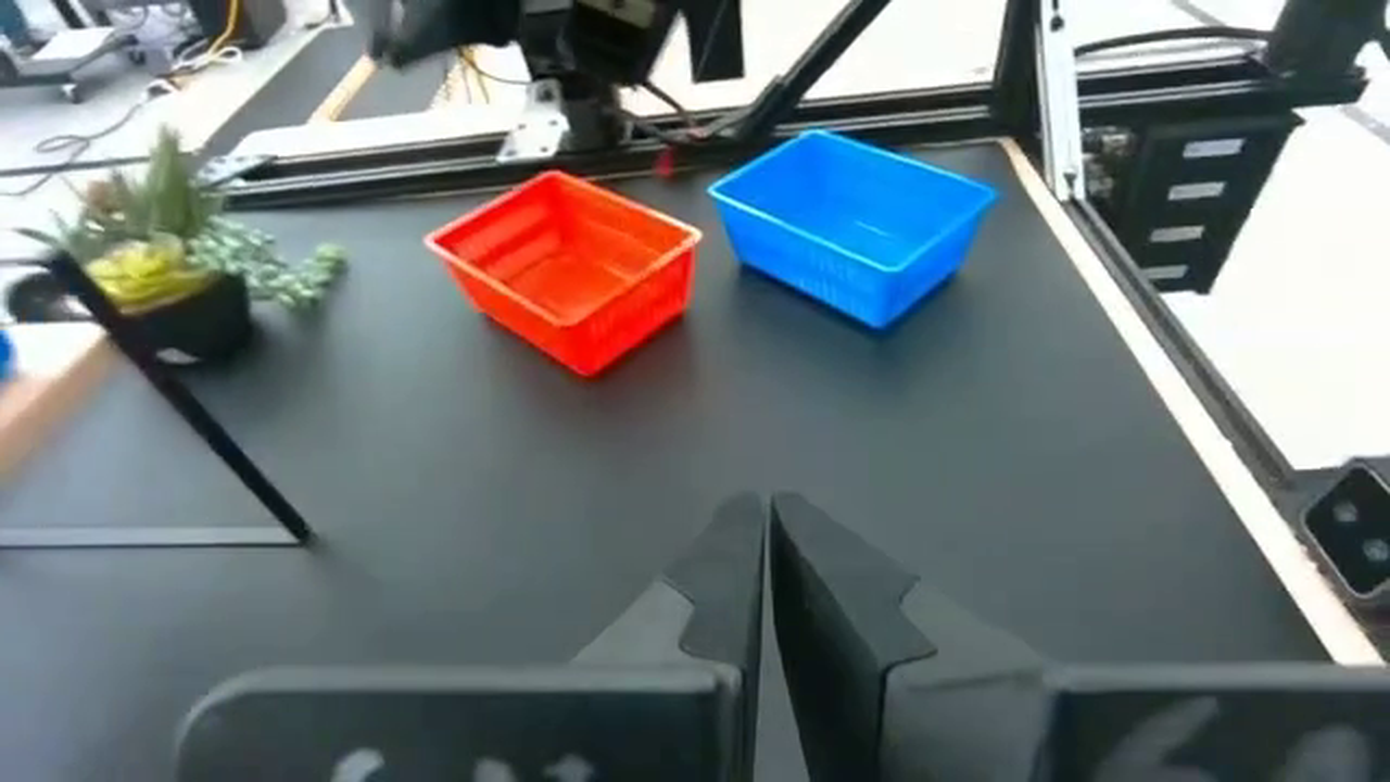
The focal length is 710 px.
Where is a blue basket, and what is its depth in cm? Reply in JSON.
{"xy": [852, 220], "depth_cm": 52.3}
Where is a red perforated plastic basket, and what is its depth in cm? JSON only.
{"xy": [572, 261], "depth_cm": 52.0}
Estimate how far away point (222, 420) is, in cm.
44.2
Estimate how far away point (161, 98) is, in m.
3.16
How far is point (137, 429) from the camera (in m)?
0.45
